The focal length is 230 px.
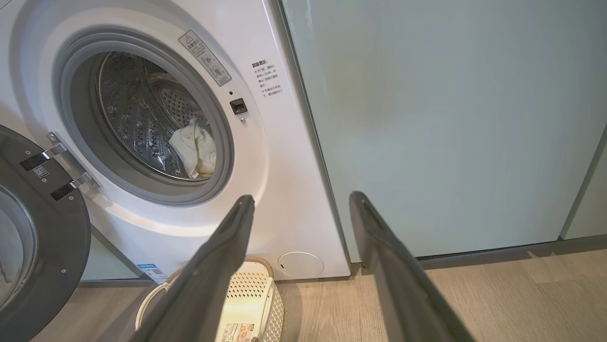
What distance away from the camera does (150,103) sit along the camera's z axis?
0.654 m

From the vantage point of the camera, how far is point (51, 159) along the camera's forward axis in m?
0.418

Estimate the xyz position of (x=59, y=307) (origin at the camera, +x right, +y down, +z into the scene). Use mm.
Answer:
(-489, 280, 436)

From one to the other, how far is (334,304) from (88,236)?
0.558m

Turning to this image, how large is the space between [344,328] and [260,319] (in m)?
0.200

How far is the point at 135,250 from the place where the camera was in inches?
23.31

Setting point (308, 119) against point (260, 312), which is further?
point (260, 312)

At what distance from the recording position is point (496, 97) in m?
0.297

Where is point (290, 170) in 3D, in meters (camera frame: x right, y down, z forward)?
(-0.019, 0.002, 0.394)

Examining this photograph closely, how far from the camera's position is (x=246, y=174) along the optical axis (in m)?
0.428

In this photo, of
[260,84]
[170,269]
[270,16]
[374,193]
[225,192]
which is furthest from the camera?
[170,269]

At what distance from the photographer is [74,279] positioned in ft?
1.484

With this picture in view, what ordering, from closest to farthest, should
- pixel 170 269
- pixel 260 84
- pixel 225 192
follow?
pixel 260 84 → pixel 225 192 → pixel 170 269

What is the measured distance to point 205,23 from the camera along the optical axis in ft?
0.926

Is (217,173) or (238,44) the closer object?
(238,44)

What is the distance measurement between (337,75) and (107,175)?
1.622ft

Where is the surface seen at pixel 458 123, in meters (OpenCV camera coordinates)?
(0.221, -0.064, 0.321)

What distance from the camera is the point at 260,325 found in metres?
0.388

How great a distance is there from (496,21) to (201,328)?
0.381m

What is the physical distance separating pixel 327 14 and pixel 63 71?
1.383 feet

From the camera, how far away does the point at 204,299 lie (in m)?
0.062

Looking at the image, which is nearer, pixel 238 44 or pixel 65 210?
pixel 238 44

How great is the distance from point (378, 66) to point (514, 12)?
15.9 cm
